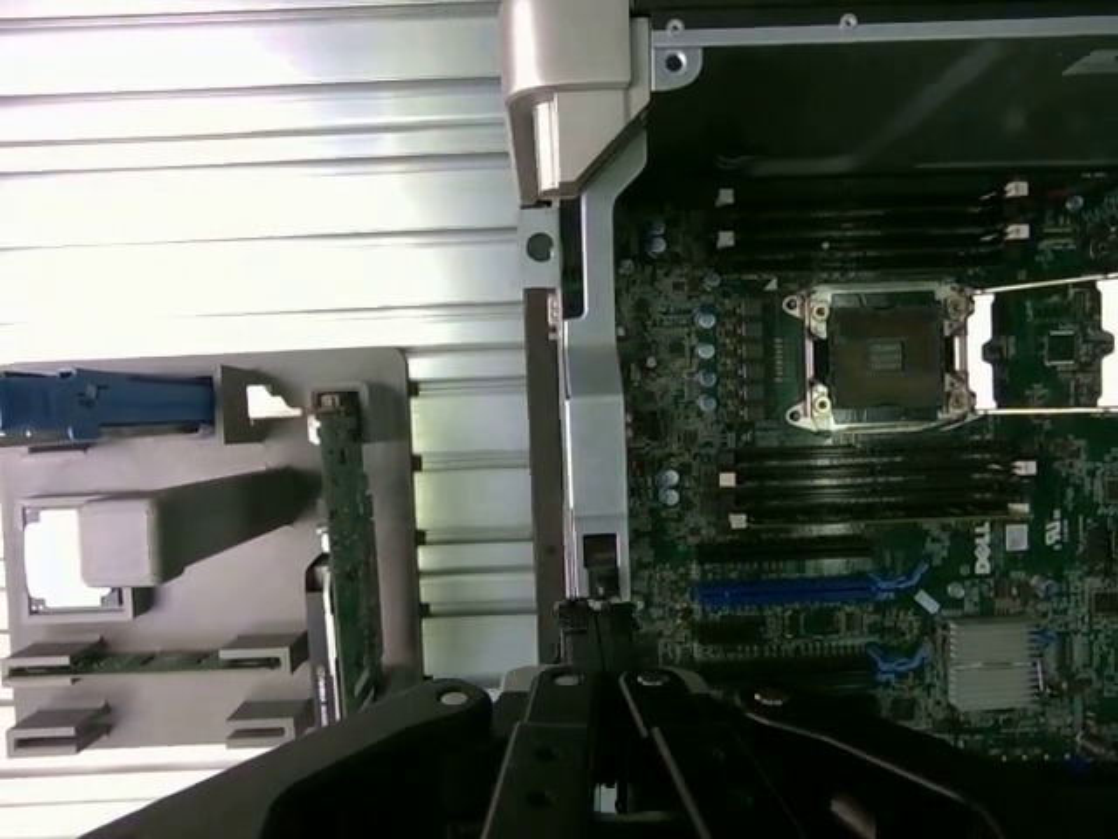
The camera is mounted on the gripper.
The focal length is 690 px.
Does the width of the CPU socket fall short of 10 cm?
Answer: yes
So if the motherboard at <867, 374> were to go to where the CPU socket at <883, 345> is, what's that move in the camera's left/right, up/down and forward/back? In cm, please.
Answer: right by 0.8 cm, up by 1.5 cm, back by 0.0 cm
